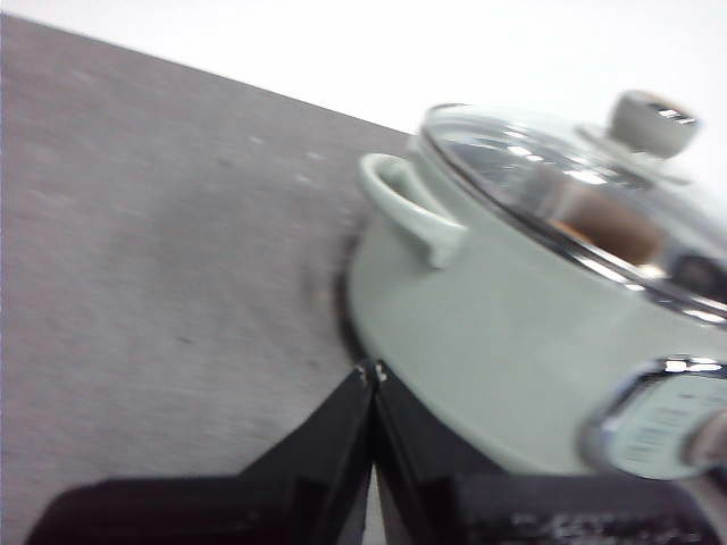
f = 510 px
Q: Does the camera see point (234, 143) at a greater distance than point (176, 344)?
A: yep
Q: Estimate the distance from the camera to point (575, 134). A rough figure will do. Answer in a sentence.
A: The scene depth at point (575, 134) is 12 inches.
Q: What is the distance between the camera and point (333, 378)? A rough figure will do. Answer in a sentence.
A: Point (333, 378) sits 12 inches from the camera.
Q: Depth reading at point (700, 69)? A rough figure will do. Answer in a sentence.
A: From the lens, point (700, 69) is about 33 inches away.
Q: depth check: point (556, 365) beyond point (102, 253)?
A: nope
